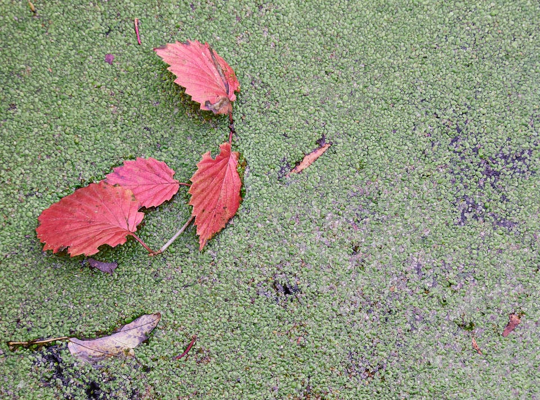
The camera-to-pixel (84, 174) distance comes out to 29.4 centimetres.
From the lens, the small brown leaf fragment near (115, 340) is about 28.8 centimetres away.
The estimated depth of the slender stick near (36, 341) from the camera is 28.4 centimetres.
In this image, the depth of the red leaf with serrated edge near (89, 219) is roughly 27.7 centimetres.
